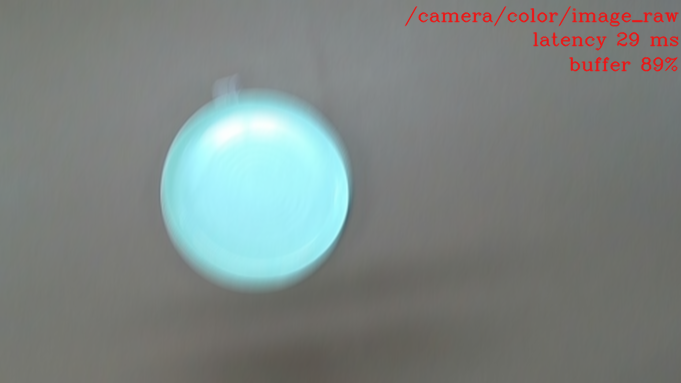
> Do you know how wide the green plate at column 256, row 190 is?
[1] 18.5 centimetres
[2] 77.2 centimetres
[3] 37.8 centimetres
[1] 18.5 centimetres
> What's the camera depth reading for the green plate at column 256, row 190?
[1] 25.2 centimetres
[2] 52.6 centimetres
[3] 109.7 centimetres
[2] 52.6 centimetres
